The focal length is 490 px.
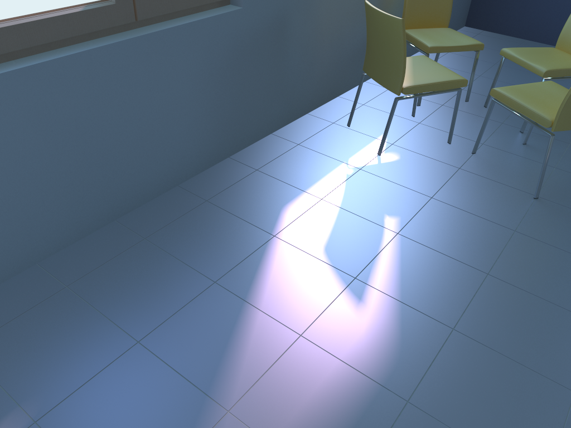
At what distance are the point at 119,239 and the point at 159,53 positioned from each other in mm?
752

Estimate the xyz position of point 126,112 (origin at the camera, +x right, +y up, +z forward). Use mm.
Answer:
(-614, 393, 1908)

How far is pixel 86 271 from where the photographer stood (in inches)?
72.0

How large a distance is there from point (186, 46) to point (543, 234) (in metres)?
1.71

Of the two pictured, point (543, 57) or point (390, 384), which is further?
point (543, 57)

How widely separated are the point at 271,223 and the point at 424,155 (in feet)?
3.40

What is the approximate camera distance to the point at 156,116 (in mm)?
2042

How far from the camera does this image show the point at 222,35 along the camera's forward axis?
216 cm

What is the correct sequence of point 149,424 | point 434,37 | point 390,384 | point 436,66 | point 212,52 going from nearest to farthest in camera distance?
point 149,424 → point 390,384 → point 212,52 → point 436,66 → point 434,37

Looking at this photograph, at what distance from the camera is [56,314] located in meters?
1.66

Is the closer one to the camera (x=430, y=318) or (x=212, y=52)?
(x=430, y=318)

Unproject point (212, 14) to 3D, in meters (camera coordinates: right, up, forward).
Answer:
(-0.31, 0.84, 2.09)

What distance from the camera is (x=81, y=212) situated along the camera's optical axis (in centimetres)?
192

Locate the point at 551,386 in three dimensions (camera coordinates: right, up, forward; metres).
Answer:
(0.82, -0.53, 1.52)

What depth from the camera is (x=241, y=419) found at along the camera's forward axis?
1.38 meters

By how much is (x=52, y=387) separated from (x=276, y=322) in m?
0.70

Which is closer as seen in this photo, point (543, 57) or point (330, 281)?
point (330, 281)

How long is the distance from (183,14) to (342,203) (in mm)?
1052

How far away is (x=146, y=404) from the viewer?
1.41 meters

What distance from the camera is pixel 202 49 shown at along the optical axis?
2.10 m

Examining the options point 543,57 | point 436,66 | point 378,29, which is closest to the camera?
point 378,29

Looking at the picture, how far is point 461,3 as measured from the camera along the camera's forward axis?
4.42 m

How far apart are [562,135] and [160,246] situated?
7.94 ft
